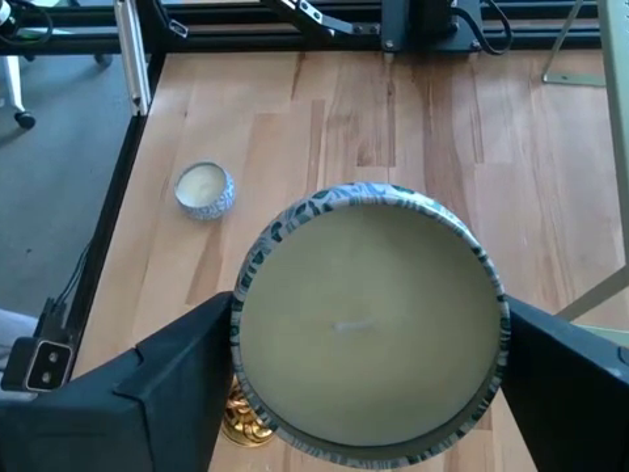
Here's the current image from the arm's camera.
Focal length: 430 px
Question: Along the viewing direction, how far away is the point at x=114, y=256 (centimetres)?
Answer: 47.9 cm

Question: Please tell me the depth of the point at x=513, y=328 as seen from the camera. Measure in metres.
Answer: 0.089 m

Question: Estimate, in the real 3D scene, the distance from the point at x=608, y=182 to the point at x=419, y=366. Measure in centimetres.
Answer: 47.2 cm

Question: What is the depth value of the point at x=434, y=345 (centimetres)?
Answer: 9.3 cm

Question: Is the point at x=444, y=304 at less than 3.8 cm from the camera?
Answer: Nope

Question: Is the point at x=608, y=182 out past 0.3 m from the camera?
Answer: Yep

